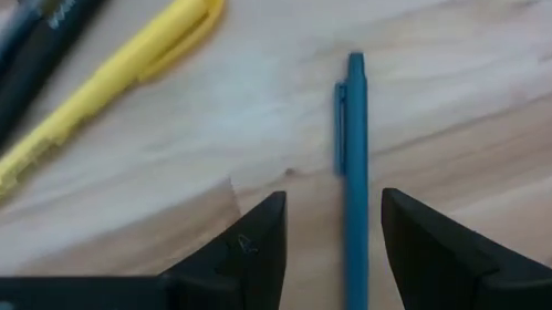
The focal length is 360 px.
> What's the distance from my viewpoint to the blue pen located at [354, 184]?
143 millimetres
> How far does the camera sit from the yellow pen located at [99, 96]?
140 millimetres
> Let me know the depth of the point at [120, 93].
146 millimetres
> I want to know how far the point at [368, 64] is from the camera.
149 millimetres
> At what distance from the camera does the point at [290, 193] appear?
145 millimetres
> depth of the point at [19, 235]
142 millimetres
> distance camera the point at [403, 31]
151 millimetres
